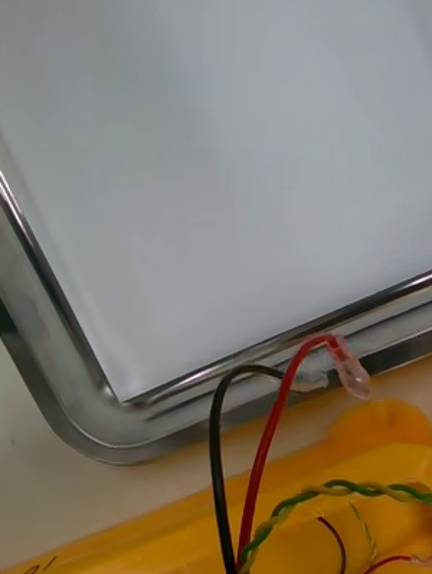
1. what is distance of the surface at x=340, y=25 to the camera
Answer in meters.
around 0.235 m
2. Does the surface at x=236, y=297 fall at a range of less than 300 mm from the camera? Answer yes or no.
yes
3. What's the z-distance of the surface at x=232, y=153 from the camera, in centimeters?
around 25.0 cm
